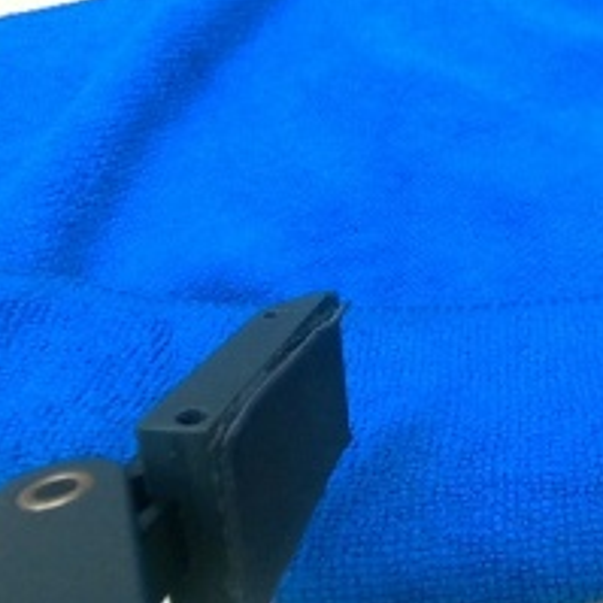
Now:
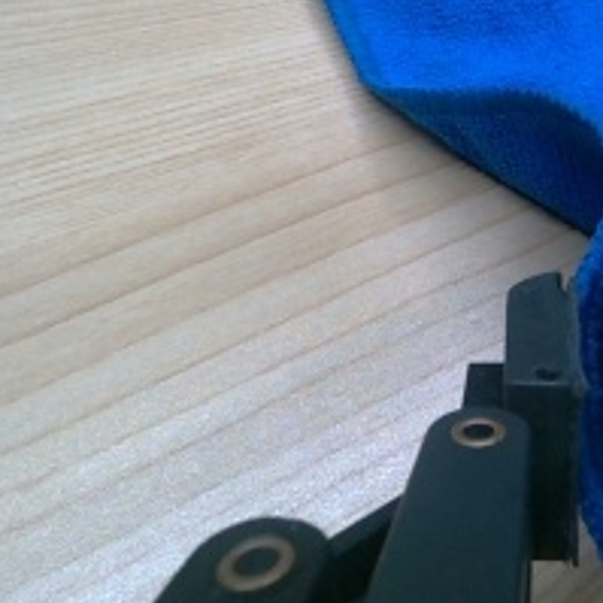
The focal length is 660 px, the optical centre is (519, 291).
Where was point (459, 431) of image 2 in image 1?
on the gripper
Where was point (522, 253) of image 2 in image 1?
out of view
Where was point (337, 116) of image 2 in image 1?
out of view
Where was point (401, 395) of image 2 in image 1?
out of view
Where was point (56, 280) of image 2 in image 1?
out of view
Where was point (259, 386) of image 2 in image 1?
out of view
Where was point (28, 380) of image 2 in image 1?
out of view
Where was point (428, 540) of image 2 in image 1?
on the gripper
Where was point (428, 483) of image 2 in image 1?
on the gripper
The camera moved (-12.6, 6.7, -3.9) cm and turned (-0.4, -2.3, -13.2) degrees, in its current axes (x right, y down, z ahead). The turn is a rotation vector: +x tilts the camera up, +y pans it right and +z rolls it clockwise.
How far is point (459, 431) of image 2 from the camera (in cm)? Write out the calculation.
Same point in image 1: it moves with the camera, so can't triangulate
Depth ≈ 7.2 cm
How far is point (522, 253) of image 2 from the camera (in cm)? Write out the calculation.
Same point in image 1: out of view, so can't triangulate
Depth ≈ 14.4 cm
